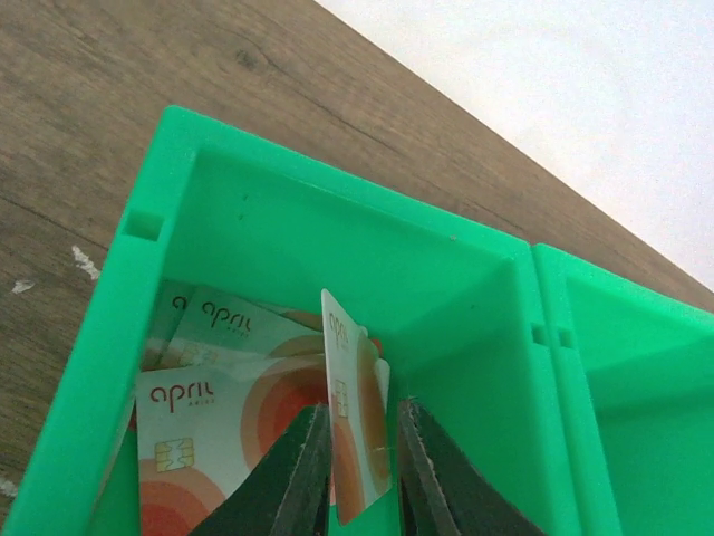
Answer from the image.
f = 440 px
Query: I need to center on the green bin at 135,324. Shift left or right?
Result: Pretty sure it's left.
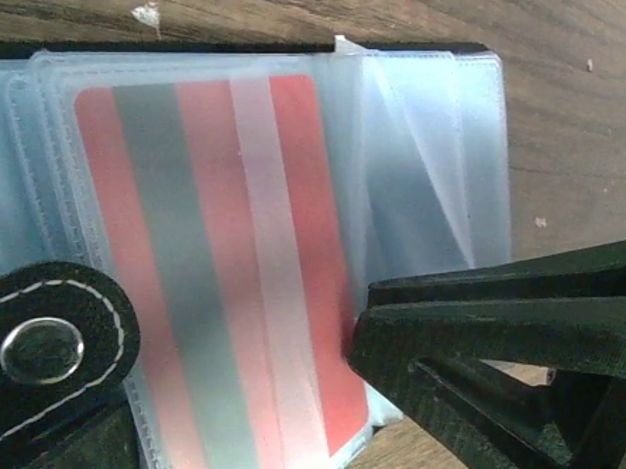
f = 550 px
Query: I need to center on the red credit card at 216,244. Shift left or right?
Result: Pretty sure it's left.
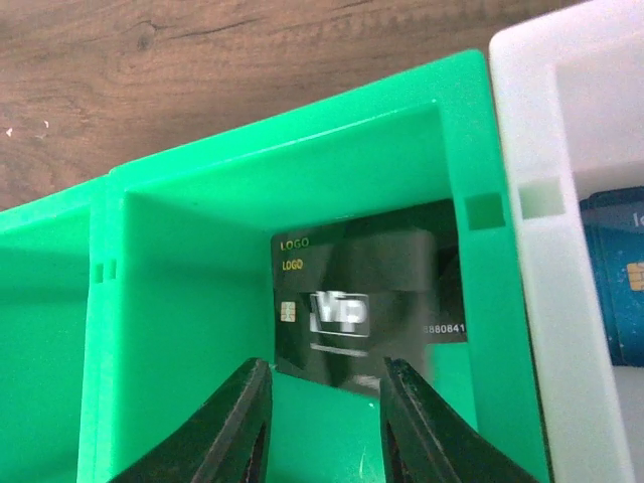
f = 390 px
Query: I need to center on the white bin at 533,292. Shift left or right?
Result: Pretty sure it's right.
